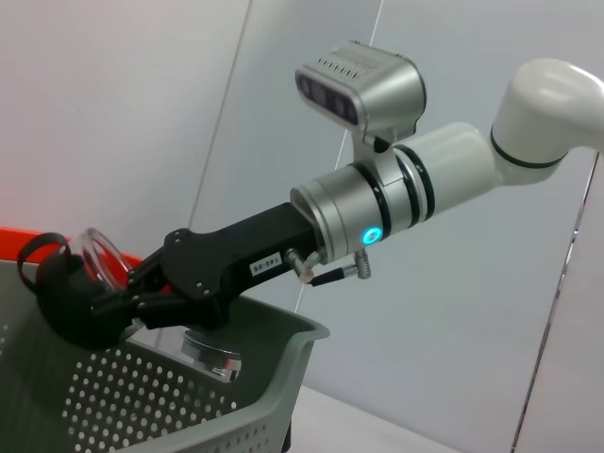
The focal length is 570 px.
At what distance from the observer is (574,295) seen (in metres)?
0.802

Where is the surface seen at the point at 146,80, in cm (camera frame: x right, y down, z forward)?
(-13.9, -14.0, 53.9)

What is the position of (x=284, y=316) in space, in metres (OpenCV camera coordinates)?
(-0.008, 0.058, 0.390)

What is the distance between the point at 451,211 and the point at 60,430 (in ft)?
2.070

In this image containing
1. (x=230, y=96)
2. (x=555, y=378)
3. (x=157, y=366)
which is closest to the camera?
(x=157, y=366)

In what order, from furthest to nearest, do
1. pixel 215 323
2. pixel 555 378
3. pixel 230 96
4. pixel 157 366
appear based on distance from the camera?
pixel 555 378 → pixel 230 96 → pixel 157 366 → pixel 215 323

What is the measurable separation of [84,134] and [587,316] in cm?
68.1

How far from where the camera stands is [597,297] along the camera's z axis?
0.790m

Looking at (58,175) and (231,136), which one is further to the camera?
(231,136)

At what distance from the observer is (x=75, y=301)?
1.203ft

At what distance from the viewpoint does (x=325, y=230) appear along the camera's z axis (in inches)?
15.18

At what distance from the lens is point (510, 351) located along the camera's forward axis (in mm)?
830

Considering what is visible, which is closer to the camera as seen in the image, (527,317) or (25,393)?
(25,393)

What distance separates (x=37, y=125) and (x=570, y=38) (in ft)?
2.398

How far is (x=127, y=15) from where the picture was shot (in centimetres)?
50.2

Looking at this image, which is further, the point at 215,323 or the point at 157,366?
the point at 157,366

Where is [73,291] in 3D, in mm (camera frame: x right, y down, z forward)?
(-141, 38, 368)

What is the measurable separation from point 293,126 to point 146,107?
0.964ft

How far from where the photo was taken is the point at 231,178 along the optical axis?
0.700m

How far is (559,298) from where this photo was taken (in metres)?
0.811

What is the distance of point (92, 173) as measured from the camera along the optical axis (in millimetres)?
509

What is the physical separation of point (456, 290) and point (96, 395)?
22.82 inches

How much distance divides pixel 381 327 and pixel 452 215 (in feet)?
0.682
